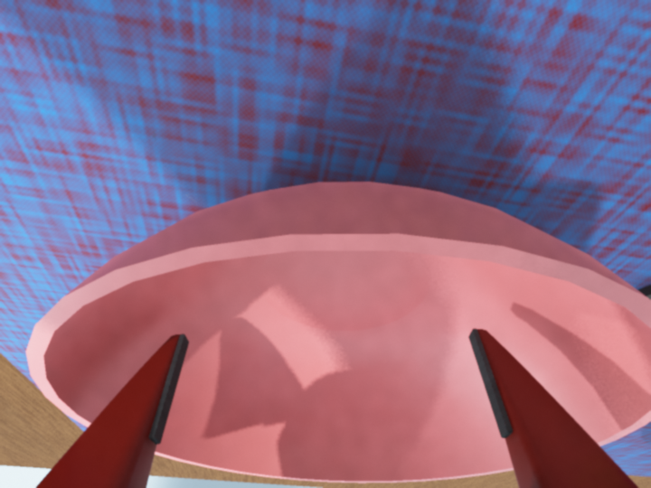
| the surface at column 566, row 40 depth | 7.3cm |
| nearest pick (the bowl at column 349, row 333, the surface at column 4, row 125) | the surface at column 4, row 125 |
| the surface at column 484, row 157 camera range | 9.3cm |
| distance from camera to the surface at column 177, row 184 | 10.3cm |
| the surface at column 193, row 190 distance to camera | 10.4cm |
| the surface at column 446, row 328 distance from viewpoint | 13.9cm |
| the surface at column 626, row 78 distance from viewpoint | 7.8cm |
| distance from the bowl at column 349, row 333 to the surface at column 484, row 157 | 9.0cm |
